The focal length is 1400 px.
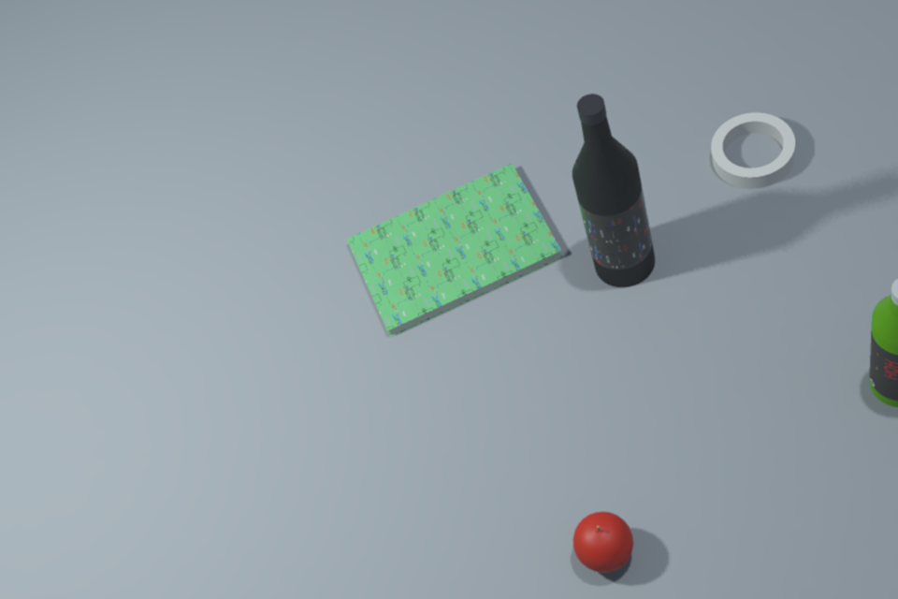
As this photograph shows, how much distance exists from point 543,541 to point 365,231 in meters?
0.505

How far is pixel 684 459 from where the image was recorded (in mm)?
1583

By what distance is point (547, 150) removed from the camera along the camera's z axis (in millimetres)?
1874

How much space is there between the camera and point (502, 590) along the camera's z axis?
1546mm

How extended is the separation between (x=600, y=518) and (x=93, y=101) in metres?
1.081

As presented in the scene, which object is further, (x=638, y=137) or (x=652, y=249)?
(x=638, y=137)

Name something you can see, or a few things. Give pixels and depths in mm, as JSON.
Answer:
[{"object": "bottle", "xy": [611, 200], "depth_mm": 1582}]

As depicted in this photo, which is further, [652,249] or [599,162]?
[652,249]

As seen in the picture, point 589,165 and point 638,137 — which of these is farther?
point 638,137

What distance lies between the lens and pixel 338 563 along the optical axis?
1.609 m

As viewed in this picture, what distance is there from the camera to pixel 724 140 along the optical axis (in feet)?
5.878

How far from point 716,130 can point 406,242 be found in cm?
42.5

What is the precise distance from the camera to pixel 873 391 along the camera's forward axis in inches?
61.86

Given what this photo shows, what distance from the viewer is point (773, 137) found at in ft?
5.904

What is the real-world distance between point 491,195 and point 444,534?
1.550ft

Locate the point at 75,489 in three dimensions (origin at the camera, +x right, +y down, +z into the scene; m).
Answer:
(-0.466, 0.236, 1.748)

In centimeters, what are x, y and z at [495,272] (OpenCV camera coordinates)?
(5.8, -3.4, 176.5)

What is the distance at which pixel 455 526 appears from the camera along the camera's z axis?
1602mm
